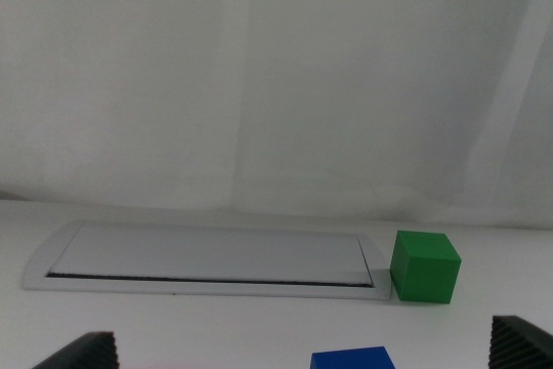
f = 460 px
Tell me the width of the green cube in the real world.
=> 6.4cm
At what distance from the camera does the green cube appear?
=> 42.5cm
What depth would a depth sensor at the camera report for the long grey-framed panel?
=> 46.4cm
